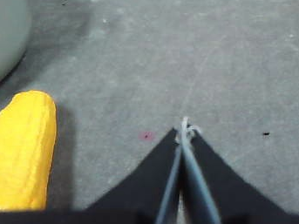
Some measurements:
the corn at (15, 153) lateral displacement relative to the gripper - 10.4 centimeters to the left
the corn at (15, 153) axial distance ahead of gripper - 9.7 centimeters
